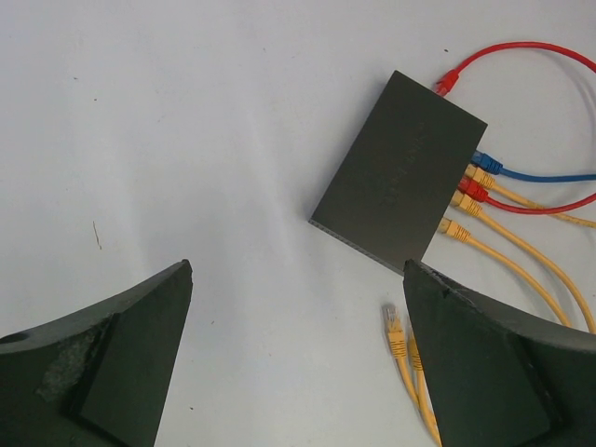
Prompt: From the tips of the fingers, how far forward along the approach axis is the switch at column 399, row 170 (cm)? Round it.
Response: roughly 16 centimetres

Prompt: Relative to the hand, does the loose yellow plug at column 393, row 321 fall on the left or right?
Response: right

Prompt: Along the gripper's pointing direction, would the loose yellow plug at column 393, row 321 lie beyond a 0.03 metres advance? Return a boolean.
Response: true

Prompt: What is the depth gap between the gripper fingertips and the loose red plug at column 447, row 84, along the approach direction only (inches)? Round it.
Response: roughly 10 inches

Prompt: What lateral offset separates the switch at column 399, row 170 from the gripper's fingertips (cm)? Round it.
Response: 9 centimetres to the right

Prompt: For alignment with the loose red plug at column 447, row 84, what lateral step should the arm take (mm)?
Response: 142 millimetres to the right

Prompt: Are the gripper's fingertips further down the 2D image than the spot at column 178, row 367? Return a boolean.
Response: false

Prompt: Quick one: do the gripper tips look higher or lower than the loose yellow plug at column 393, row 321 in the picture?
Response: higher

